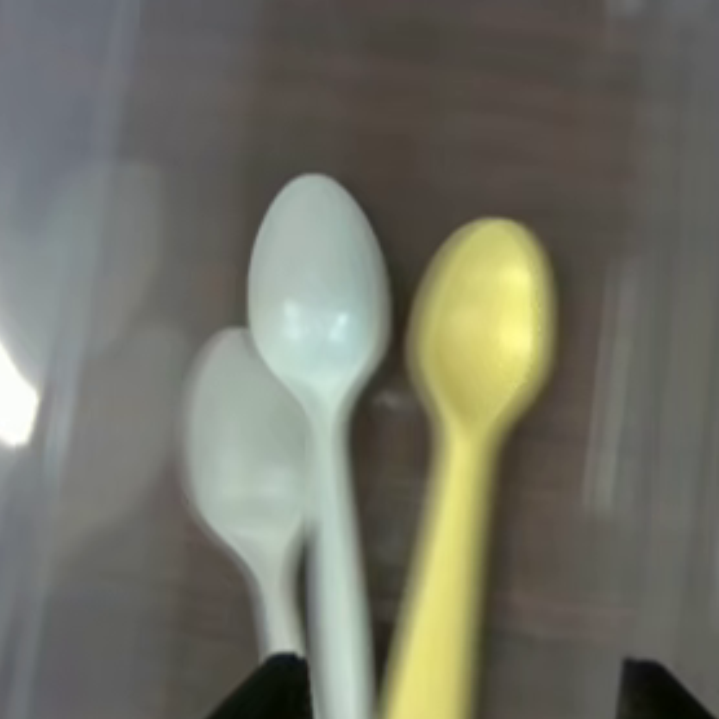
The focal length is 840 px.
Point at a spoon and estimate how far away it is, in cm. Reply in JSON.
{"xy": [319, 290], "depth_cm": 22.4}
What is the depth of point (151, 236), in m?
0.238
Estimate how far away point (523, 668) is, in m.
0.226
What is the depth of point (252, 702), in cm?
7.8
